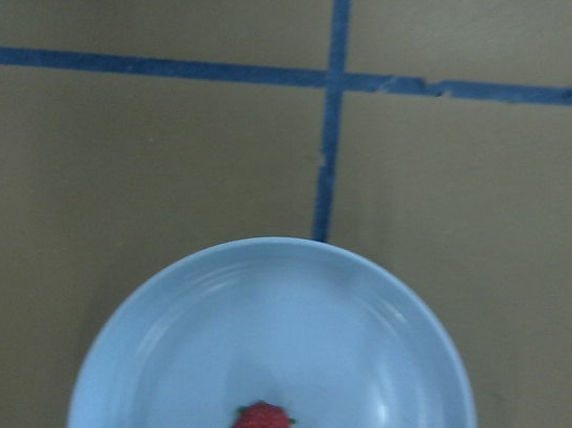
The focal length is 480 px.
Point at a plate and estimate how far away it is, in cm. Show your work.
Location: (295, 324)
Endpoints: (91, 349), (454, 349)
Span in pixels = 454 − 91 = 363 px
Actual span ≈ 17.7 cm
Depth = focal length × actual span ÷ span in pixels = 480 × 17.7 ÷ 363 = 23.4 cm
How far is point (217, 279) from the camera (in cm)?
24.7
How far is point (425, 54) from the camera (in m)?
0.263
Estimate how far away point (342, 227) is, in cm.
26.2
